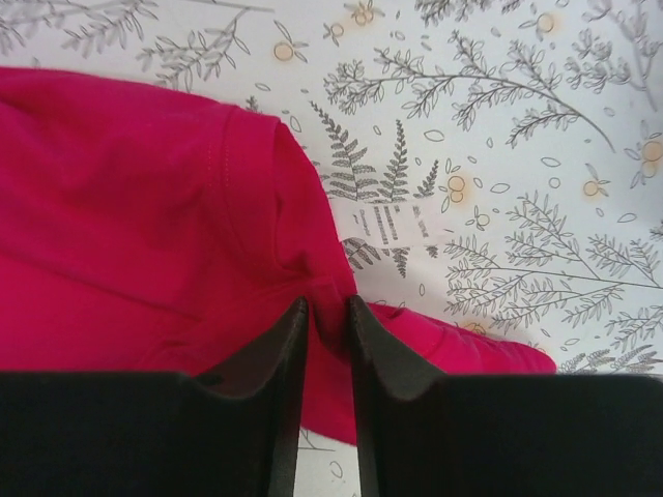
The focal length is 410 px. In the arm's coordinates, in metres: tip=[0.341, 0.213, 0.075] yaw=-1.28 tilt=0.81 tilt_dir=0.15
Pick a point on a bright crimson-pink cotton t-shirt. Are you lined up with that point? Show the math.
Bright crimson-pink cotton t-shirt: pixel (167, 225)
Spot straight below the gripper: (322, 297)
Offset right in the image ≈ -0.065 m
Offset up in the image ≈ 0.030 m
Image right, in the arm's axes = (cos(yaw), sin(yaw)) = (cos(-1.28), sin(-1.28)) = (0.287, -0.958)
Image up, in the arm's axes = (-sin(yaw), cos(yaw)) = (0.958, 0.287)
Move = offset right × image right + offset up × image up = -0.065 × (0.287, -0.958) + 0.030 × (0.958, 0.287) = (0.010, 0.071) m
Target = tip + move = (0.341, 0.213) + (0.010, 0.071) = (0.351, 0.284) m
Length of the move = √(0.010² + 0.071²) = 0.072 m
Lined up (within 0.02 m)? 0.072 ≥ 0.02, so no
